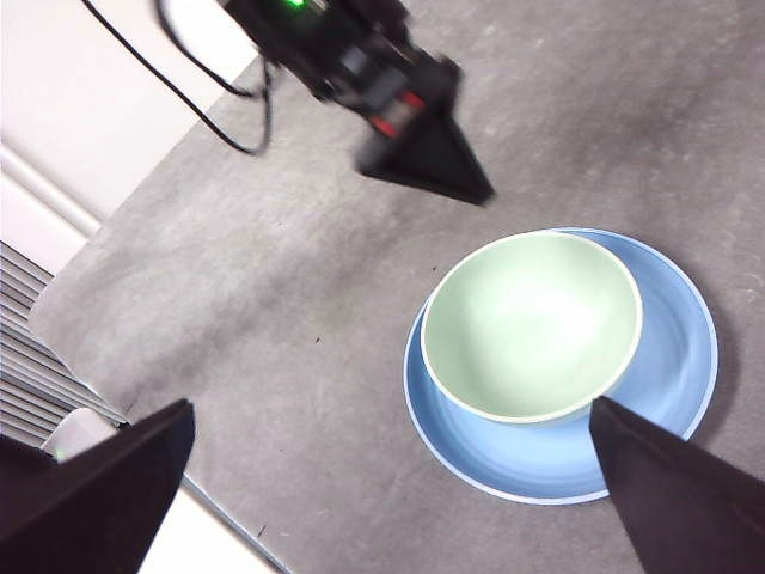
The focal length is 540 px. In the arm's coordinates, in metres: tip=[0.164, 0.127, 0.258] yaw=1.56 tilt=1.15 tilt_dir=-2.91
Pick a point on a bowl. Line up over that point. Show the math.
Bowl: pixel (531, 323)
Spot straight below the gripper: below the picture
Gap right in the picture ≈ -0.002 m
Gap up in the picture ≈ 0.181 m
Picture right, in the arm's axes = (cos(yaw), sin(yaw)) = (cos(1.56), sin(1.56)) = (0.011, 1.000)
Picture up, in the arm's axes = (-sin(yaw), cos(yaw)) = (-1.000, 0.011)
Move = gap right * picture right + gap up * picture up = -0.002 * (0.011, 1.000) + 0.181 * (-1.000, 0.011) = (-0.181, 0.000) m
Target = tip + move = (0.164, 0.127) + (-0.181, 0.000) = (-0.017, 0.127) m
Distance to move = sqrt((-0.181)^2 + 0.000^2) = 0.181 m
Lined up before the move (within 0.02 m)? 0.181 >= 0.02, so no
